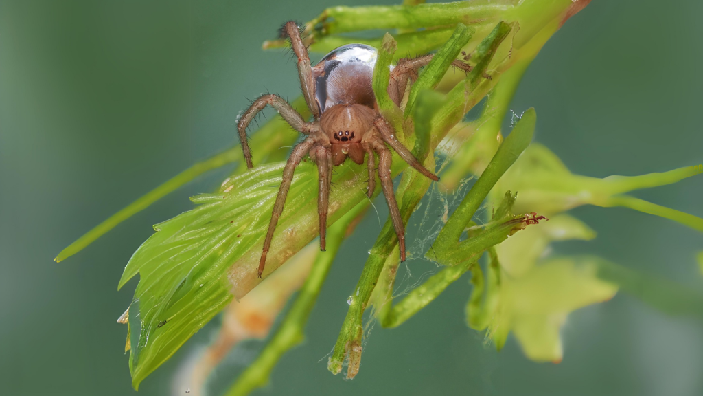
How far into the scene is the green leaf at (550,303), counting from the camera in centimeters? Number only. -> 5.0
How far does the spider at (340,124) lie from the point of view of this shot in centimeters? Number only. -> 3.9
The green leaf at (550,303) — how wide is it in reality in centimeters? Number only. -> 1.1
